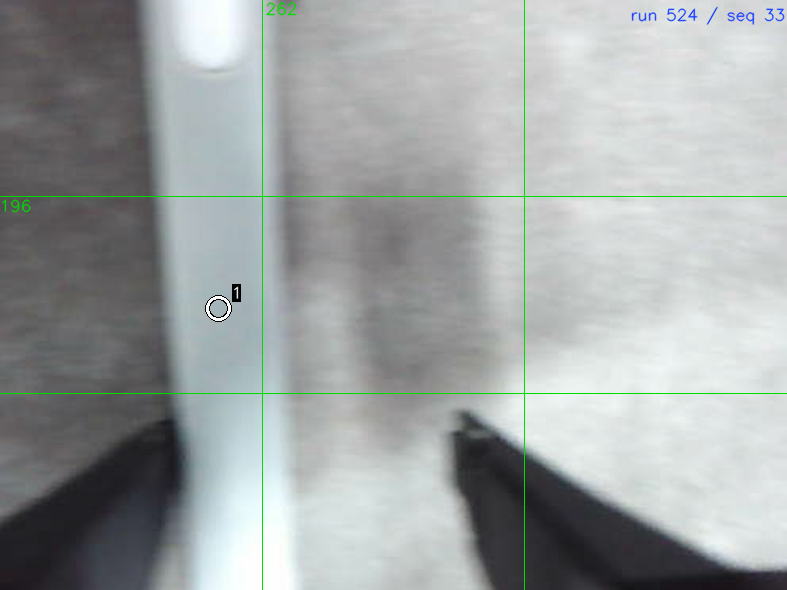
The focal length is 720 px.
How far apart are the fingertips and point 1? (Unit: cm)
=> approx 3.1 cm
